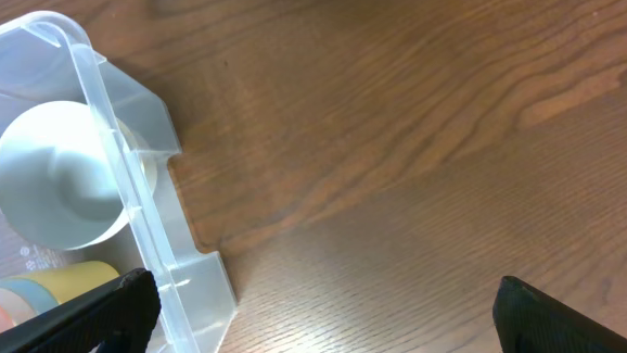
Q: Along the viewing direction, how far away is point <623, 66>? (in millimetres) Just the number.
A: 315
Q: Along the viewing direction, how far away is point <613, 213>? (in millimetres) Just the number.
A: 317
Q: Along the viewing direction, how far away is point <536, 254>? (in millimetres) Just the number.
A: 322
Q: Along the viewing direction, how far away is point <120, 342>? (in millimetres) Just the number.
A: 87
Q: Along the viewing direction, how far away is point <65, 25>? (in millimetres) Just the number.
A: 220
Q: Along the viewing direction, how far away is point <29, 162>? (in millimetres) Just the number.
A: 313
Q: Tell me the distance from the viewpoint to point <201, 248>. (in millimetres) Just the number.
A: 348
